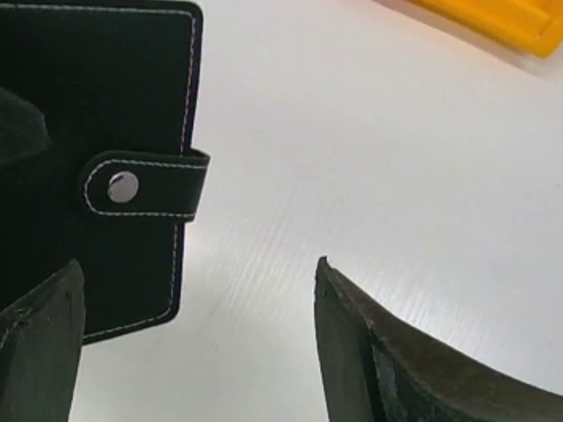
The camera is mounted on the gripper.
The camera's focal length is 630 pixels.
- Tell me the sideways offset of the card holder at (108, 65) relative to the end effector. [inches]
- 1.0 in to the left or so.
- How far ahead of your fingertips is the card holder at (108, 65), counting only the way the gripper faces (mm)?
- Approx. 55 mm.
